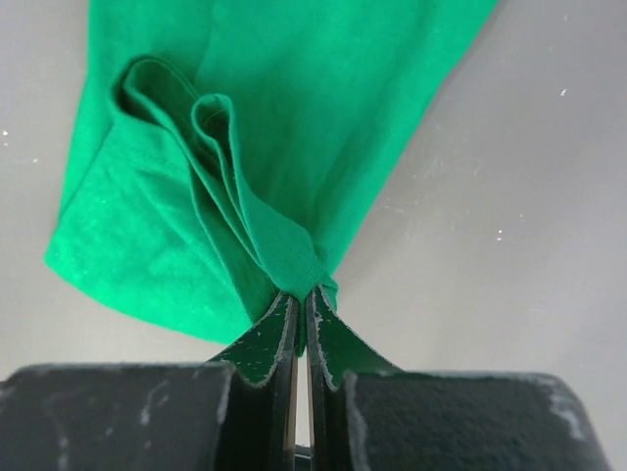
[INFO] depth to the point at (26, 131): 23 cm.
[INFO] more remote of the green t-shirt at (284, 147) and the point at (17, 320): The point at (17, 320).
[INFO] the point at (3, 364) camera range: 32 cm.
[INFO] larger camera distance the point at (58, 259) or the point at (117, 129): The point at (58, 259).
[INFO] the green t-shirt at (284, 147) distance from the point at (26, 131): 16 cm.
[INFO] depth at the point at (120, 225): 24 cm.
